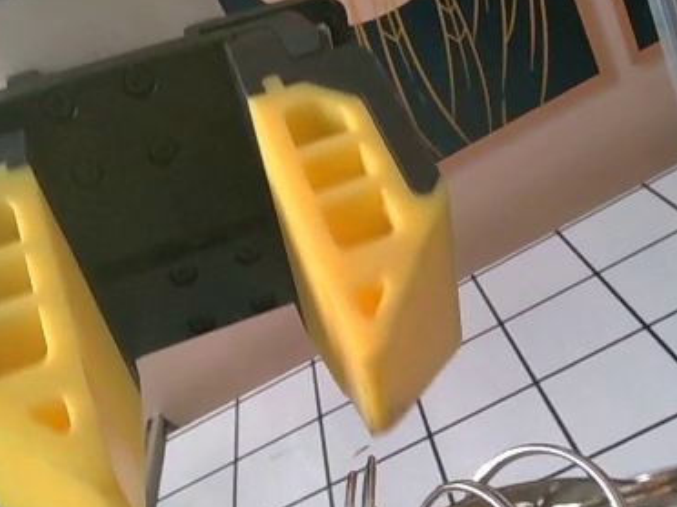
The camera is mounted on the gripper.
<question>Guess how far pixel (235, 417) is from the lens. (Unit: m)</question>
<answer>Maybe 0.792 m.</answer>
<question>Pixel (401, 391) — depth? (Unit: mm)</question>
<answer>Its depth is about 107 mm.</answer>
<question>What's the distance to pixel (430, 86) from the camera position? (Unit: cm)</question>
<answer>75.7 cm, roughly.</answer>
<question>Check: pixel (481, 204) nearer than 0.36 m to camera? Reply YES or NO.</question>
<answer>NO.</answer>
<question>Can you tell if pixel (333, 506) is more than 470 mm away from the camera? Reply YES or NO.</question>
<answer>YES.</answer>
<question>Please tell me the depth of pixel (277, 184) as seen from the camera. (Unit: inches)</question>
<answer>It's 4.9 in away.</answer>
